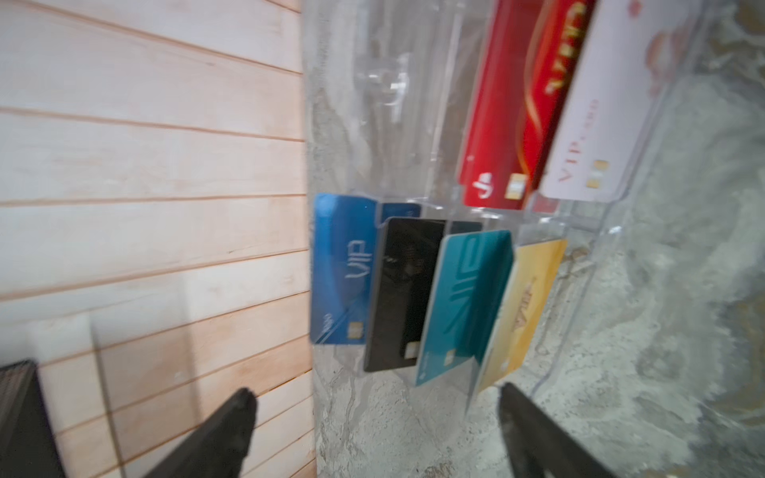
To get the red credit card at (538,28) centred in the shot as soon as possible, should the camera turn right or left? -> Right
Measured horizontally, which is nearer the right border of the photo: the blue-grey credit card at (346,214) or the red credit card at (538,28)? -> The red credit card
If a scanner read this picture from top to bottom, which of the red credit card at (538,28) or the blue-grey credit card at (346,214) would get scanned first? -> The red credit card
